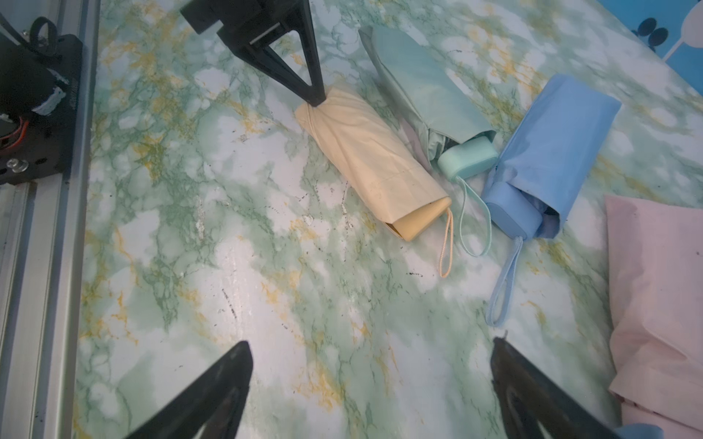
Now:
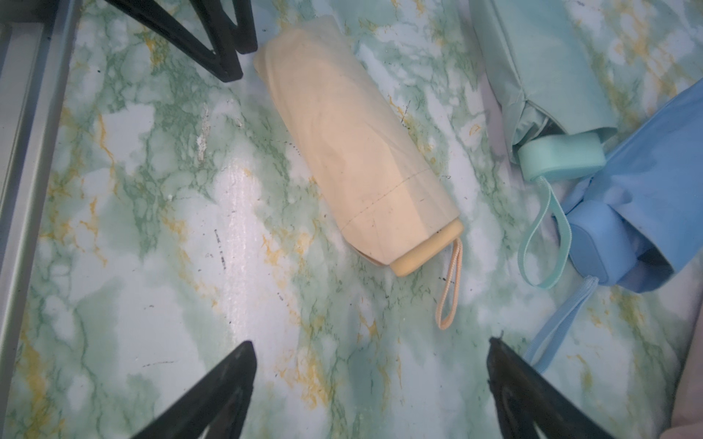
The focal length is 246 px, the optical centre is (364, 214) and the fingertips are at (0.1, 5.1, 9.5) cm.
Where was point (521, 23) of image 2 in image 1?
[411, 80]
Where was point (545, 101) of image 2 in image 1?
[440, 125]
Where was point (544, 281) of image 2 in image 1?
[483, 250]
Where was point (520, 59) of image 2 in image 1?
[417, 103]
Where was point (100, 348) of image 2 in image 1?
[142, 415]
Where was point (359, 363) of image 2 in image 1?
[359, 361]
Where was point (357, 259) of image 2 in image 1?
[339, 279]
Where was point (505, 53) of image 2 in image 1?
[406, 102]
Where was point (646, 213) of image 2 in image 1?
[529, 180]
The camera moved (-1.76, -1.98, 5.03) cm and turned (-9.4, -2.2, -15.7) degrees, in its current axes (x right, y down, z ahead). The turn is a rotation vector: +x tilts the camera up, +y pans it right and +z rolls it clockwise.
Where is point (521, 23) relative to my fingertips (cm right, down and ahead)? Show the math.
In image 1: (411, 80)
Lens distortion: small, but non-square pixels can throw off triangulation
Depth by eye ≈ 17.1 cm
Right of the camera ≈ 10.8 cm
Down from the camera ≈ -12.5 cm
Offset = (right, down, depth) − fingertips = (10.8, -12.5, 17.1) − (0.1, 5.1, 9.5) = (10.7, -17.6, 7.6) cm
Between the fingers? no
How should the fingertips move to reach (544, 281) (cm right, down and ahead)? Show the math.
In image 1: (483, 250)
Lens distortion: small
Corrected for the turn = (483, 250) rotated by (9.4, 2.2, 15.7) degrees = (483, 242)
Shift in x = 483 − 544 = -61 px
Pixels from centre = 483 − 364 = 119 px
Depth = (focal length × move right − pixels from centre × move ahead) / shift = (246 × (-1.76) − 119 × 5.03) / (-61) = (-432.96 − 598.57) / (-61) = -1031.53 / (-61) = 16.9 cm
Right of the camera ≈ 12.3 cm
Down from the camera ≈ 4.3 cm
Offset = (right, down, depth) − fingertips = (12.3, 4.3, 16.9) − (0.1, 5.1, 9.5) = (12.2, -0.8, 7.4) cm
Between the fingers? no
